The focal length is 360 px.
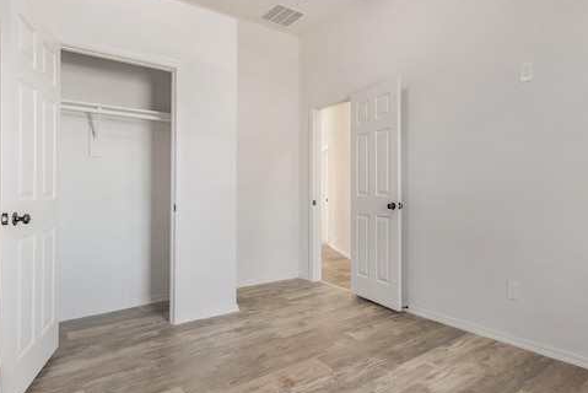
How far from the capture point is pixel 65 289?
3.13m

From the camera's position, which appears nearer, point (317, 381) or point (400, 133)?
point (317, 381)

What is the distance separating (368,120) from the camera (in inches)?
132

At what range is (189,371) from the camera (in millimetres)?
2204

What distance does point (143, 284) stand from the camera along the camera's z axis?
3.49 metres

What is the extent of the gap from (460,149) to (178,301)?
2569 mm

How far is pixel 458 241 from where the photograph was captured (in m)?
2.76

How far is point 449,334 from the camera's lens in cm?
263

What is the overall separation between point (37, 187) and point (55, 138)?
45 cm

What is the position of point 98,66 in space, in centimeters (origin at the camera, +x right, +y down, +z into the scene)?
(-172, -116, 328)

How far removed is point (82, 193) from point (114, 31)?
1372 millimetres

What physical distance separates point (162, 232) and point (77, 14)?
75.9 inches

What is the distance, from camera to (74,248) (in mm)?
3168

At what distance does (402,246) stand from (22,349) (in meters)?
2.68

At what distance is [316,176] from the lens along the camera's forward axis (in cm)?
429

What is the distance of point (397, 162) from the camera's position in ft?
10.0

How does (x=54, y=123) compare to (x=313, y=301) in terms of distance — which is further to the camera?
(x=313, y=301)

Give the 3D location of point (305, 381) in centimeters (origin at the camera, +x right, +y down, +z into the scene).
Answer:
(7, 103, 203)

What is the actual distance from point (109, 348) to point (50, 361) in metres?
0.32

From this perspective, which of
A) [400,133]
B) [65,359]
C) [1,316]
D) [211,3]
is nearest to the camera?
[1,316]

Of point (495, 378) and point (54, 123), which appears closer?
point (495, 378)

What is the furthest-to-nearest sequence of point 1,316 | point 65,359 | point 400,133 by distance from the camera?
point 400,133
point 65,359
point 1,316

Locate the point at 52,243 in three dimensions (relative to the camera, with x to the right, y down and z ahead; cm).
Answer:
(-153, 30, 241)
